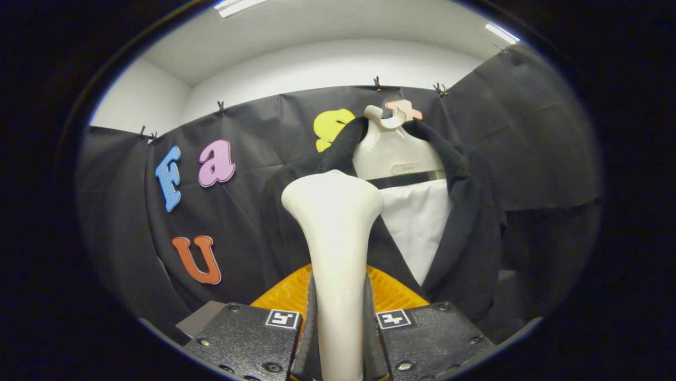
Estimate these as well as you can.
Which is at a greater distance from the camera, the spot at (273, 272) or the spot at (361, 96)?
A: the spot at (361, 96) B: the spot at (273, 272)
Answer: A
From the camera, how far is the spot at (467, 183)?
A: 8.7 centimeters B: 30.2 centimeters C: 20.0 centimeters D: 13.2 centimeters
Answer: C
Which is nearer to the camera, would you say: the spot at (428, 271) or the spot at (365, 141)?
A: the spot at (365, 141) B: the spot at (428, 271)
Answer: B
